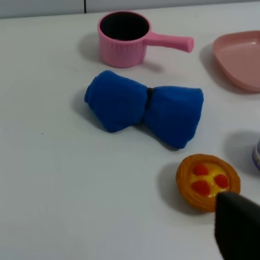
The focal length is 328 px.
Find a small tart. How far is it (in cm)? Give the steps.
Pixel: (207, 181)
Edge pixels: (183, 197), (227, 164)
Apparent size = √((227 − 183)² + (197 − 164)²) = 55 px
Actual size ≈ 7.0 cm
Distance from the camera = focal length × actual size / apparent size = 328 × 7.0 / 55 = 41.7 cm
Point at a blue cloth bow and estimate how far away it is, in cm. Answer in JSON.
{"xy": [144, 108], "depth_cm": 45.6}
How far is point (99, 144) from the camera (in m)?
0.474
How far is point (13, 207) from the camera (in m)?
0.413
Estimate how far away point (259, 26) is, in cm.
65.7
